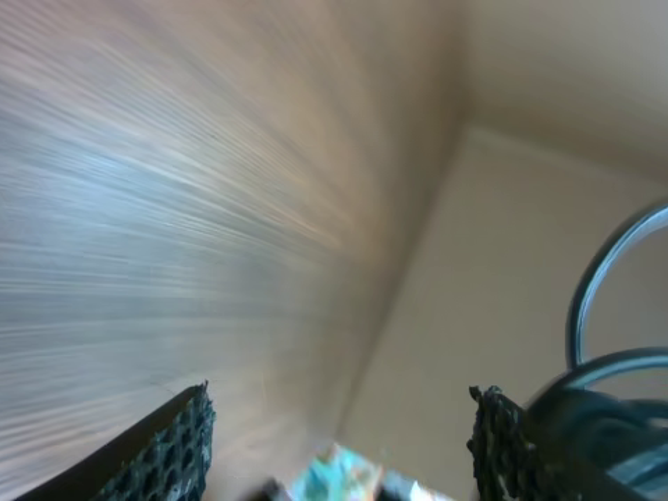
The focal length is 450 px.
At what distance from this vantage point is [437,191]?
779 mm

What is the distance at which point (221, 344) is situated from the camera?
0.328 meters

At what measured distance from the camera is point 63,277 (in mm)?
188

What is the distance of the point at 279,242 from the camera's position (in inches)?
13.44

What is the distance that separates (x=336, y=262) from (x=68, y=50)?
33.8 centimetres

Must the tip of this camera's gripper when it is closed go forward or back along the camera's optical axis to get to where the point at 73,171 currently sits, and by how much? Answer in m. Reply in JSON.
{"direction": "forward", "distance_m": 0.078}

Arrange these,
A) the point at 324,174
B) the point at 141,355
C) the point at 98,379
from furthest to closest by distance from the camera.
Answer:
1. the point at 324,174
2. the point at 141,355
3. the point at 98,379

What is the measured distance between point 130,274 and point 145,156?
2.31 inches

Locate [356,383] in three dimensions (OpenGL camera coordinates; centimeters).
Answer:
(4.3, -24.6, -83.3)

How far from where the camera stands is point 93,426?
0.793 ft

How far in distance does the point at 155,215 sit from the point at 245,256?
9.5cm

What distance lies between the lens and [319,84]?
0.988ft

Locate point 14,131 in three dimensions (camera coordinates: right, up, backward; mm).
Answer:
(-104, 39, -150)

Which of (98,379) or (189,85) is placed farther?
(98,379)

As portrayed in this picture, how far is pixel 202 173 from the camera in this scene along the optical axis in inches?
9.36

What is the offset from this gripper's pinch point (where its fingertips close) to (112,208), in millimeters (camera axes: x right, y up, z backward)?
(-98, 52, -101)

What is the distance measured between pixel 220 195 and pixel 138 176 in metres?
0.061

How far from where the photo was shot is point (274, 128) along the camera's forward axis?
278mm

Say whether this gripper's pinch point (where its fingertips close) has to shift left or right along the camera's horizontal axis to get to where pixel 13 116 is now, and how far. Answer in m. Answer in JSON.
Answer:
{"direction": "left", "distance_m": 0.106}

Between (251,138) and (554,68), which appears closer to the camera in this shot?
(251,138)

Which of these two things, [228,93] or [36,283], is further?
[228,93]

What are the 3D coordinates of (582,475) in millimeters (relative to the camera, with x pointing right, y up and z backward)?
(34, -31, -60)

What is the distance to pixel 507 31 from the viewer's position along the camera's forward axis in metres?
0.612

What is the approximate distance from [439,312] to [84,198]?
774 mm

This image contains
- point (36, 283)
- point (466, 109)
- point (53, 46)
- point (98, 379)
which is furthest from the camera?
point (466, 109)

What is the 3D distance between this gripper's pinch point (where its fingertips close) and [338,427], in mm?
799

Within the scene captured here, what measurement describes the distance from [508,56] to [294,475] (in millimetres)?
708
